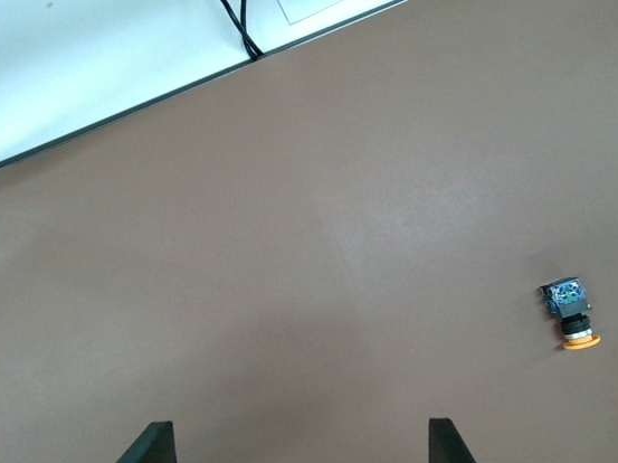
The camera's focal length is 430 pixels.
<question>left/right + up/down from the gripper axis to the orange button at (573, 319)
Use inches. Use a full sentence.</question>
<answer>Move the gripper 11.3 inches to the right and 1.3 inches down.</answer>
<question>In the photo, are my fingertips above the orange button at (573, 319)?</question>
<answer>No.</answer>
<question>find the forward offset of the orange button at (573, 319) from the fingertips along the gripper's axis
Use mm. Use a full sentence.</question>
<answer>The forward offset of the orange button at (573, 319) from the gripper's fingertips along the gripper's axis is 315 millimetres.</answer>
